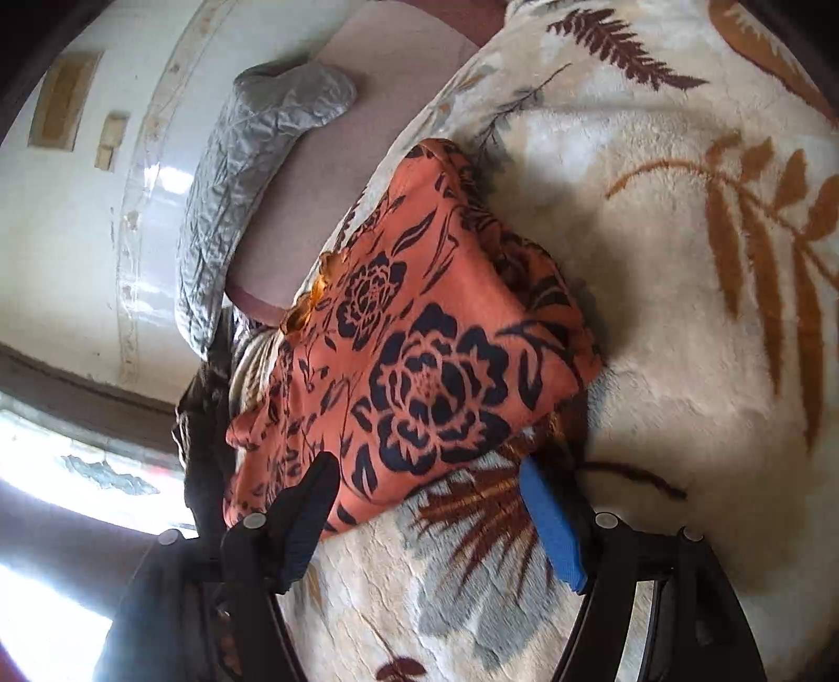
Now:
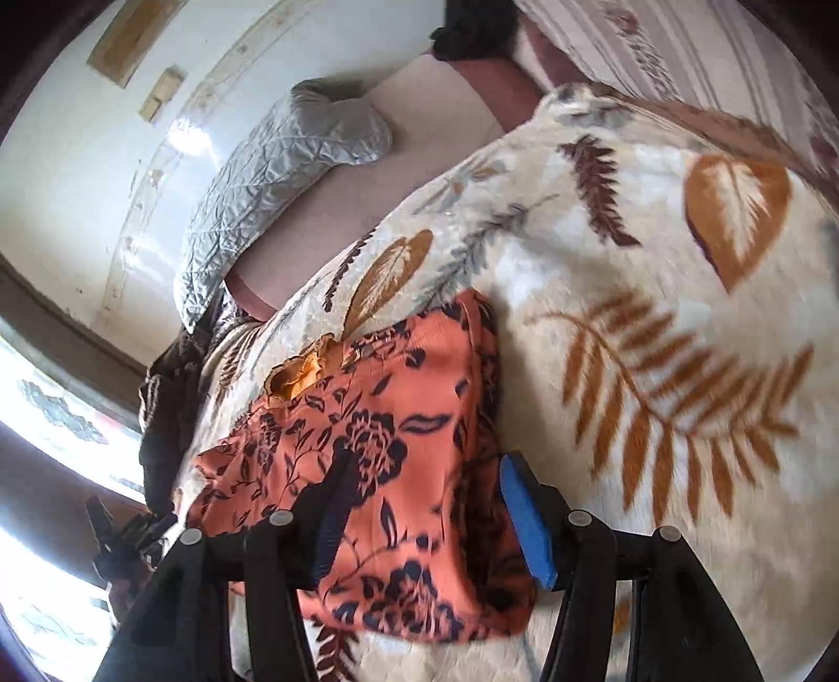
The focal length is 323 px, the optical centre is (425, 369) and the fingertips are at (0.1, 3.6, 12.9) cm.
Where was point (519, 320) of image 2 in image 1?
[596, 194]
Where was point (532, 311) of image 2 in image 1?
[613, 172]
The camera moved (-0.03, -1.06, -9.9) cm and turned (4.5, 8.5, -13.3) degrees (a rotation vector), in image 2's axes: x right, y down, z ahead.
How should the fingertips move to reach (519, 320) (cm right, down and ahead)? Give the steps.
Same point in image 1: (596, 194)
Lens distortion: too large to triangulate
Estimated depth ≈ 21.3 cm
Right of the camera ≈ 6.5 cm
Down from the camera ≈ -3.4 cm
From the fingertips = (right, down, depth) − fingertips = (6.5, -3.4, 21.3) − (0.1, 3.6, 12.9) = (6.4, -7.0, 8.4) cm
Between the fingers? no
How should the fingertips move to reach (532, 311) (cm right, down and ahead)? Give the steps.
Same point in image 1: (613, 172)
Lens distortion: too large to triangulate
Estimated depth ≈ 20.3 cm
Right of the camera ≈ 7.1 cm
Down from the camera ≈ -3.9 cm
From the fingertips = (right, down, depth) − fingertips = (7.1, -3.9, 20.3) − (0.1, 3.6, 12.9) = (7.0, -7.5, 7.4) cm
Between the fingers? no
